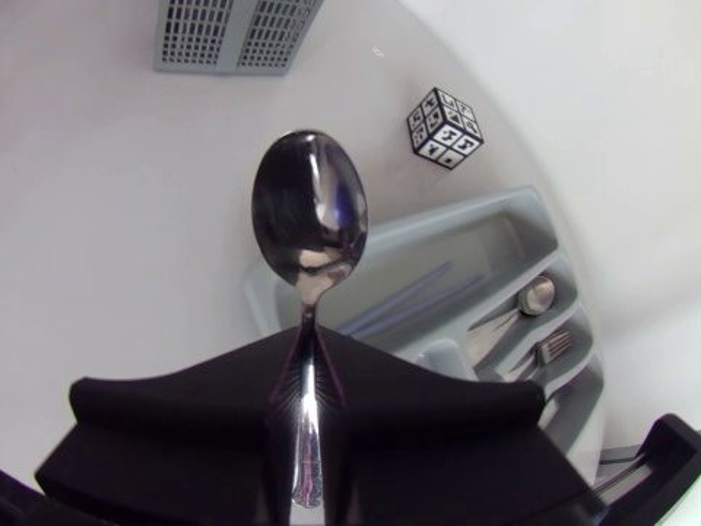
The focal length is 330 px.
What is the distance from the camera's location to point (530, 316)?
34.7 centimetres

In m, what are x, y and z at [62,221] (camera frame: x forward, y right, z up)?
(0.162, -0.195, 0.026)

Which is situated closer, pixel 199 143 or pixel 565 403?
pixel 199 143

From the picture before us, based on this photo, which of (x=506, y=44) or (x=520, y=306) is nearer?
(x=520, y=306)

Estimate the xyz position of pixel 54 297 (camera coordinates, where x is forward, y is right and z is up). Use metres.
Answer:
(0.147, -0.184, -0.025)

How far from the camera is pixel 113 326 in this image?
0.163m

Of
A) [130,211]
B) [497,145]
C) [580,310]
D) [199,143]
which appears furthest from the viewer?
[497,145]

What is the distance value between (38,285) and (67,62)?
234 mm

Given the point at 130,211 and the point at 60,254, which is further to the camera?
the point at 130,211

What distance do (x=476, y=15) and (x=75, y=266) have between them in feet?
2.543

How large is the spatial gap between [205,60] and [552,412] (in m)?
0.537

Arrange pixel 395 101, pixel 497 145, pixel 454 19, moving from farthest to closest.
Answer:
pixel 454 19 → pixel 497 145 → pixel 395 101

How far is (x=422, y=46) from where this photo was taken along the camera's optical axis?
527 millimetres

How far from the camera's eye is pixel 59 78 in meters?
0.182

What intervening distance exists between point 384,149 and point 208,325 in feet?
0.814

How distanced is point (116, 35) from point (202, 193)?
0.237m

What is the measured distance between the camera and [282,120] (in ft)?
0.932

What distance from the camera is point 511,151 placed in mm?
516

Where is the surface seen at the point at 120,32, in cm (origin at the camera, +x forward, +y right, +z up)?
(22.9, -24.2, 25.1)

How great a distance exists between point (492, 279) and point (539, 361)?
0.118 m

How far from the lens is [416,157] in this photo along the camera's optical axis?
0.359 metres

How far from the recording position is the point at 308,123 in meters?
0.299

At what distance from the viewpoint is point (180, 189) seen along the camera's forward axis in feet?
0.706
